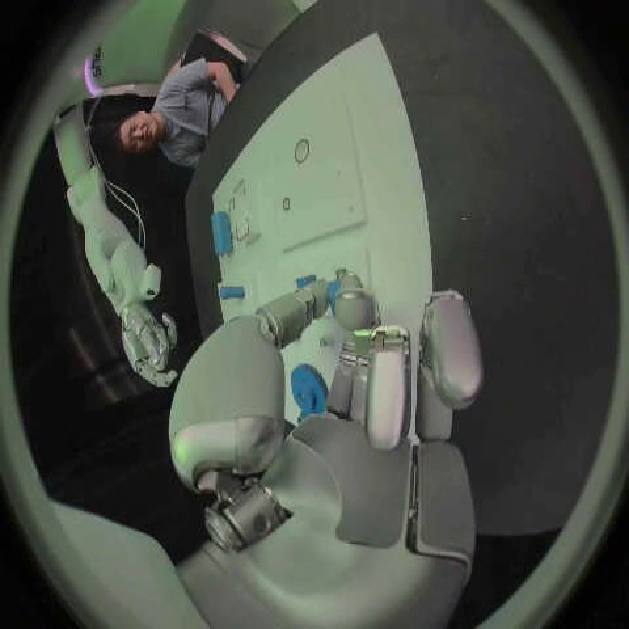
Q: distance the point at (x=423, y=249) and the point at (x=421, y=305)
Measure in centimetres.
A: 3.4cm.
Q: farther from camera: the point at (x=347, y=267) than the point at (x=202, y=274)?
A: Nope.
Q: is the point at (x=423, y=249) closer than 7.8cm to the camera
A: Nope.
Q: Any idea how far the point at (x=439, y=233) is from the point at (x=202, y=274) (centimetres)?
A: 46.8cm.
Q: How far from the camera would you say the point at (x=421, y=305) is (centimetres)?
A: 12.4cm.
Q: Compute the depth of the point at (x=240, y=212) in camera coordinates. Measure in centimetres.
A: 22.1cm.
